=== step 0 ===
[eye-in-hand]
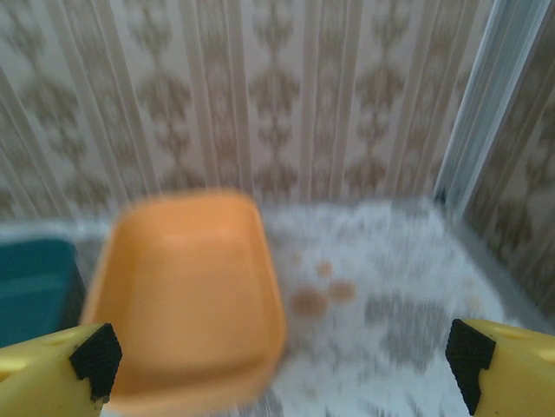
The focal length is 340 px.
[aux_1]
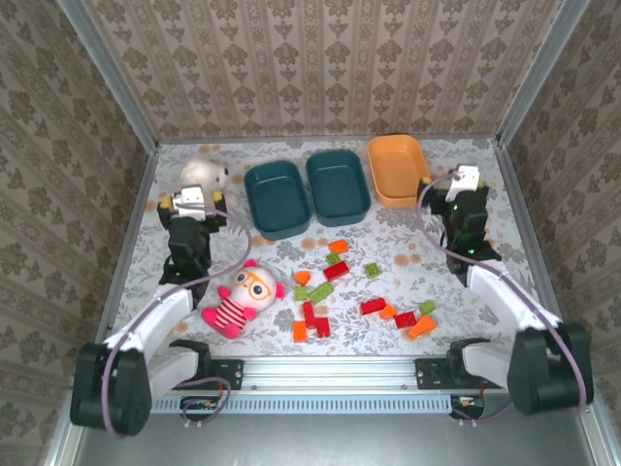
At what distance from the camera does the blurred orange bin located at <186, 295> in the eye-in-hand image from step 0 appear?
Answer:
roughly 0.373 m
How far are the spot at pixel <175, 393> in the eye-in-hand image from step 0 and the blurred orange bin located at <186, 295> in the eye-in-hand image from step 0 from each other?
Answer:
roughly 0.146 m
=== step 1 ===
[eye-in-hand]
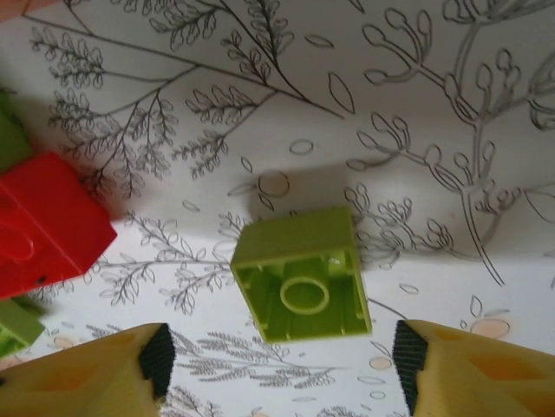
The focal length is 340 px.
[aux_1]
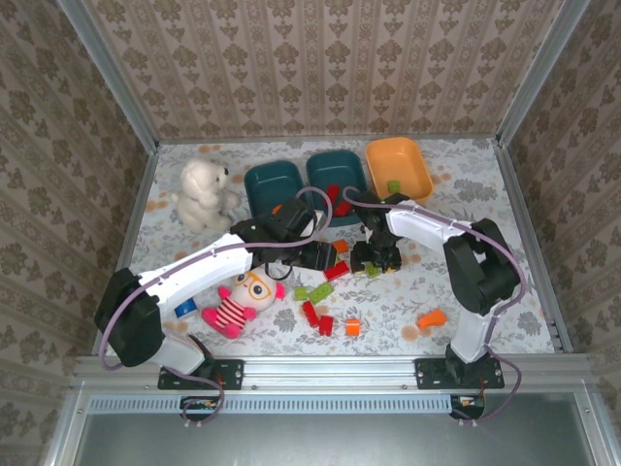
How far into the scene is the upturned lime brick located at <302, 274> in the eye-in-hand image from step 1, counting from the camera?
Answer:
roughly 0.089 m
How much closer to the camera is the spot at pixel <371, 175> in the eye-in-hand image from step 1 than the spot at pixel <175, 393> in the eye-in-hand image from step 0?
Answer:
0.140 m
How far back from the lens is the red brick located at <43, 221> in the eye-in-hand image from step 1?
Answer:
roughly 0.086 m
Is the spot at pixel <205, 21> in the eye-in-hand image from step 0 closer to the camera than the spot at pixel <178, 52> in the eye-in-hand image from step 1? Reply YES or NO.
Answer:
NO
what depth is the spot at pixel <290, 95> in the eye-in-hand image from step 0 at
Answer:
roughly 0.447 m
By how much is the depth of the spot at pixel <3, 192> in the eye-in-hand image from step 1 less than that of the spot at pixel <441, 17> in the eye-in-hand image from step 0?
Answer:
0.323 m
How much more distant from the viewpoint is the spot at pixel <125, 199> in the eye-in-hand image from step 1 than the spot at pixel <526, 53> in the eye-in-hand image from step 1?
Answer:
roughly 0.033 m
